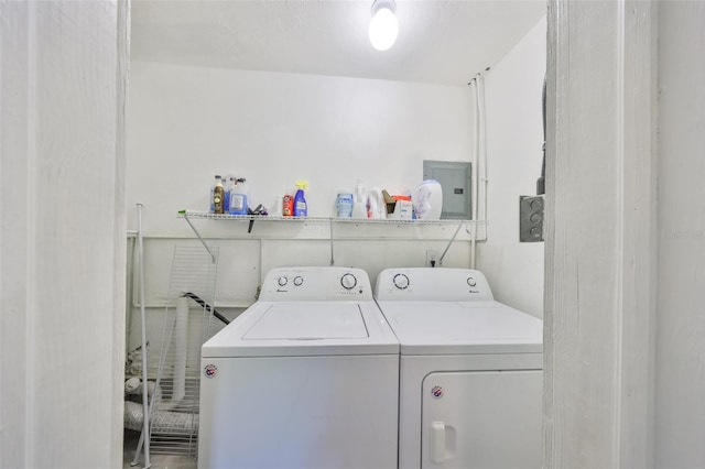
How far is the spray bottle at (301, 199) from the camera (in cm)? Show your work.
Edge pixels: (300, 180), (300, 217)
True size ~ 24.8 cm
Apparent size = 217 - 180 = 37 px
Focal length ~ 260 px
Distance from the camera = focal length * true size / apparent size = 260 * 24.8 / 37 = 174.3 cm
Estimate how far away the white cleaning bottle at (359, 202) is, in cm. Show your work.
Edge pixels: (359, 180), (359, 219)
True size ~ 27.0 cm
Apparent size = 219 - 180 = 39 px
Distance from the camera = focal length * true size / apparent size = 260 * 27.0 / 39 = 180.0 cm
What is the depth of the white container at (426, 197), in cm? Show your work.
Edge pixels: (428, 179), (428, 220)
True size ~ 27.6 cm
Apparent size = 220 - 179 = 41 px
Distance from the camera = focal length * true size / apparent size = 260 * 27.6 / 41 = 175.0 cm
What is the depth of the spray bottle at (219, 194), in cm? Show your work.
Edge pixels: (218, 175), (218, 214)
True size ~ 25.4 cm
Apparent size = 214 - 175 = 39 px
Distance from the camera = focal length * true size / apparent size = 260 * 25.4 / 39 = 169.3 cm
